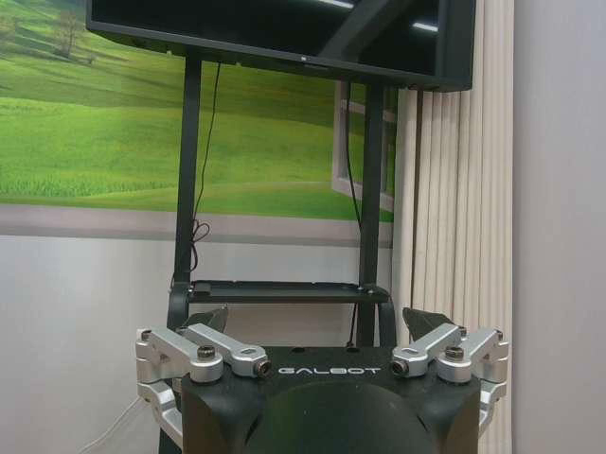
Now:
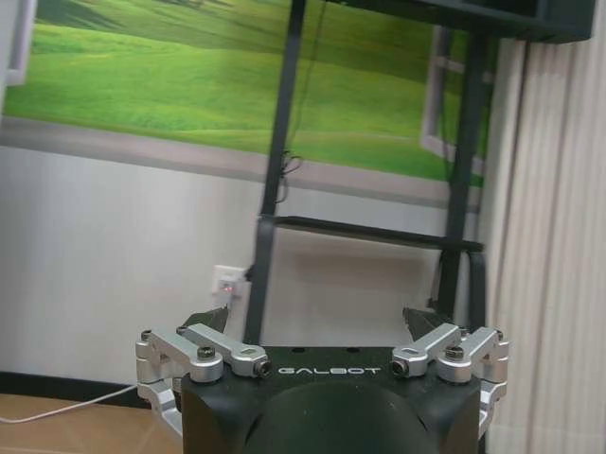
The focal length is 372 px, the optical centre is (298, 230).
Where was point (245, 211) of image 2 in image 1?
[162, 271]
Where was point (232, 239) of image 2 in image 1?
[151, 301]
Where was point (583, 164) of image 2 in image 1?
[477, 200]
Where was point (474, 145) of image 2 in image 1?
[379, 190]
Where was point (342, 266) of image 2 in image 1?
[265, 313]
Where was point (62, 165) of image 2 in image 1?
out of view
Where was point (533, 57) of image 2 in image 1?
[426, 103]
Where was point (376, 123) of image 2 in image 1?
[287, 170]
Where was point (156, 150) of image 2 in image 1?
[60, 219]
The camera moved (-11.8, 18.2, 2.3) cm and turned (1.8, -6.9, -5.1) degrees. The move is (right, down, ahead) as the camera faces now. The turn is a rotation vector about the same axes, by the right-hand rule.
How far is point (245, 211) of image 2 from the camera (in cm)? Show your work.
Match in image 1: (162, 271)
Lens distortion: small
Without the rotation = (162, 271) rotated by (-1.8, 6.9, 5.1) degrees = (207, 271)
Shift in y = 271 - 211 = 60 px
Pixels from centre = 271 - 230 = 41 px
Depth = (focal length * move down - pixels from centre * move ahead) / shift = (372 * 18.2 - 41 * 2.3) / 60 = (6770.4 - 94.3) / 60 = 6676.1 / 60 = 111.3 cm
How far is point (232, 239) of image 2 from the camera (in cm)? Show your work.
Match in image 1: (151, 301)
Lens distortion: small
Without the rotation = (151, 301) rotated by (-1.8, 6.9, 5.1) degrees = (194, 299)
Shift in y = 299 - 239 = 60 px
Pixels from centre = 299 - 230 = 69 px
Depth = (focal length * move down - pixels from centre * move ahead) / shift = (372 * 18.2 - 69 * 2.3) / 60 = (6770.4 - 158.7) / 60 = 6611.7 / 60 = 110.2 cm
